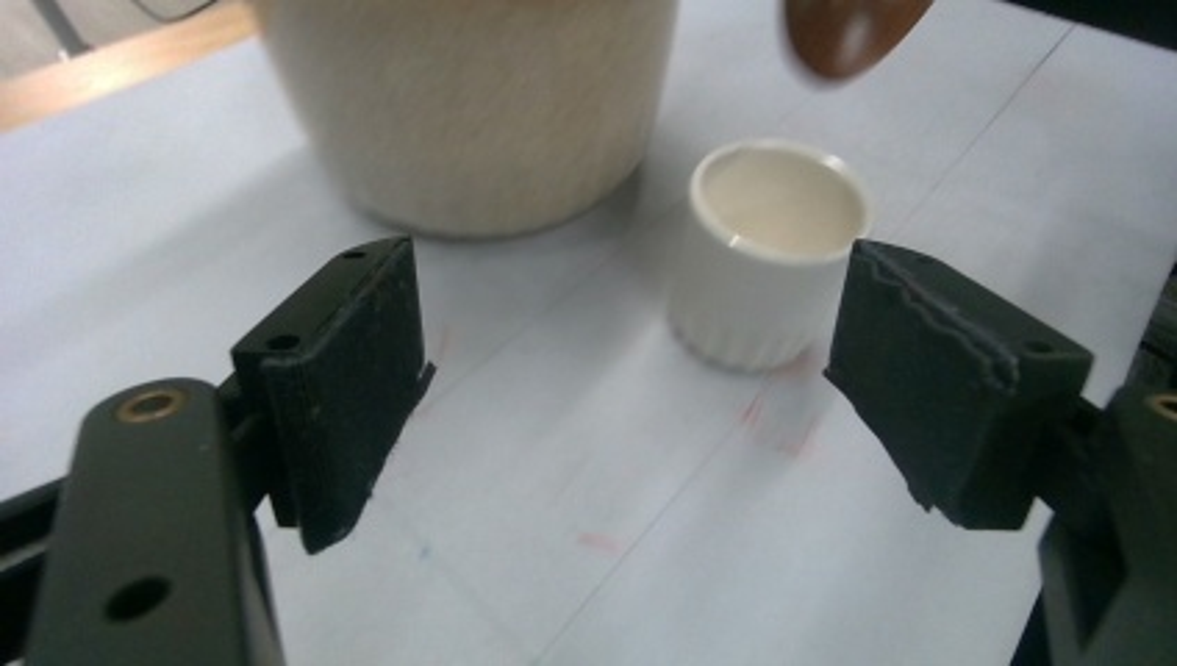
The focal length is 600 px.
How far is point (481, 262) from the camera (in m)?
0.28
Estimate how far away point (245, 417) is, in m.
0.07
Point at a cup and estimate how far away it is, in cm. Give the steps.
Position in the image: (778, 198)
Edges: (748, 371), (791, 145)
Apparent span = √((791 - 748)² + (371 - 145)²) = 230 px
Actual span ≈ 8.7 cm
Depth = focal length · actual span / apparent span = 600 · 8.7 / 230 = 22.7 cm
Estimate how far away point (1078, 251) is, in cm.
29.6
